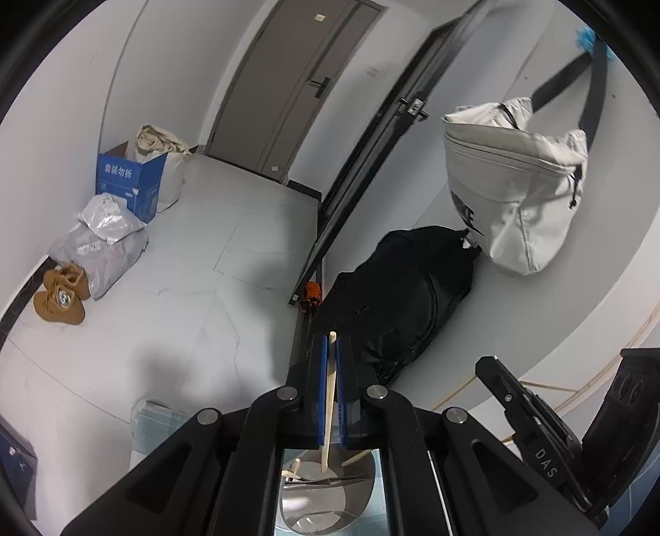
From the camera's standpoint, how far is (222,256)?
1214mm

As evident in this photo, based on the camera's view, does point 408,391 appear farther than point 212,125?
No

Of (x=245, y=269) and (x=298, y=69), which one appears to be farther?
(x=298, y=69)

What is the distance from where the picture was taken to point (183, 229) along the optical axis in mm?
1203

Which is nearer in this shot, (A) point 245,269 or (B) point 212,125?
(A) point 245,269

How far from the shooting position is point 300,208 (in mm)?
2073

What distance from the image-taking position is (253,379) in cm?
84.2

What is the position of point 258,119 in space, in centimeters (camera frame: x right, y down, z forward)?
(-64.3, -145.7, 189.2)

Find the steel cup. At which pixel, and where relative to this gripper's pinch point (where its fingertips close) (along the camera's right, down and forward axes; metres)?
[325,495], offset (-0.005, 0.242, 0.112)

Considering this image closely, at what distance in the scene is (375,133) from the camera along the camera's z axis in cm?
165.7

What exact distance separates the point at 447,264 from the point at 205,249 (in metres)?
1.15

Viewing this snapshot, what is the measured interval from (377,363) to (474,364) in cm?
18.7

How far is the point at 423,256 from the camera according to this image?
0.43m

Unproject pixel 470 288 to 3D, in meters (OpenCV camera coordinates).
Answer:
(0.265, 0.014, 0.426)

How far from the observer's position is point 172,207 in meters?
1.28

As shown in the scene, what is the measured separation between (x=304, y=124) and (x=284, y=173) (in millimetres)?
527

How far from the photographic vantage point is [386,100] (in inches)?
62.89

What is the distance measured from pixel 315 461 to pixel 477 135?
40.7 cm
